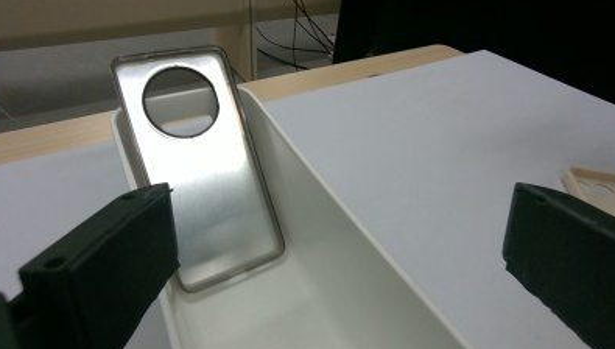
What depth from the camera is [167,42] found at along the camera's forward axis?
2.21 metres

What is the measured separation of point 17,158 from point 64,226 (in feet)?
0.51

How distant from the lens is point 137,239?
0.241 ft

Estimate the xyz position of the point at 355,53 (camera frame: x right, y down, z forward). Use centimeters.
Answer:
(23.2, -58.1, 161.4)

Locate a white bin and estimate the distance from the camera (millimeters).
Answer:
(349, 295), 194 millimeters

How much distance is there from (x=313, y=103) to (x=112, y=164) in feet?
0.79

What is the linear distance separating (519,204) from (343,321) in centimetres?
15.8

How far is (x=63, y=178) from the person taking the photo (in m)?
0.31

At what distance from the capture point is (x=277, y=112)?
417 mm

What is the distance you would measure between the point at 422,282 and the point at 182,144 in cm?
20.4

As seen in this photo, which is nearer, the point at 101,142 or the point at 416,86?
the point at 101,142

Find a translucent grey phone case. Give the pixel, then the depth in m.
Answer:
[204, 187], 0.240 m

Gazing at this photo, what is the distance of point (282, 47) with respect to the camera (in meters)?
2.17

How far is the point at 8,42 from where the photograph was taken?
1267 mm

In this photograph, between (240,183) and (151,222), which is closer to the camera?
(151,222)

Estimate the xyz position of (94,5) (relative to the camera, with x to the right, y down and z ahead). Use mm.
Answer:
(-831, -659, 1310)

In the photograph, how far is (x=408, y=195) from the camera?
325 millimetres

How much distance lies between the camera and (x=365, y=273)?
0.17 metres

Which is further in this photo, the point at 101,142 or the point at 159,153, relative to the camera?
the point at 101,142
